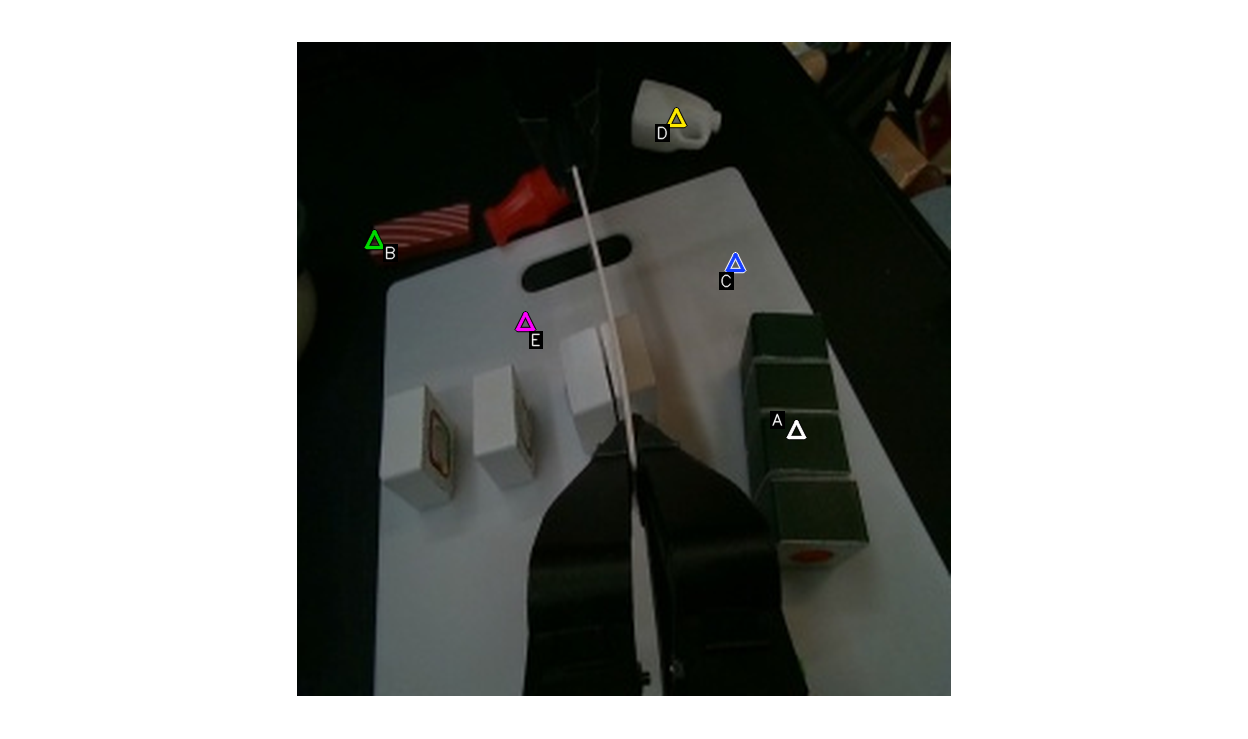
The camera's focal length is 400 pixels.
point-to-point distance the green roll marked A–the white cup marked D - 8 inches
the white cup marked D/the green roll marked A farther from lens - The white cup
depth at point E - 10 inches
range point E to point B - 5 inches
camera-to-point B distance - 12 inches
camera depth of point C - 11 inches
